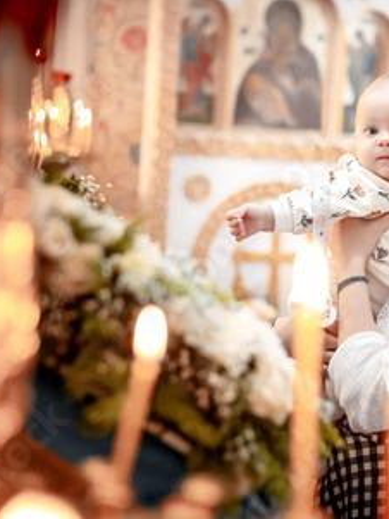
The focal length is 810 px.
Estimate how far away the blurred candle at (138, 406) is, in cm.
100.7
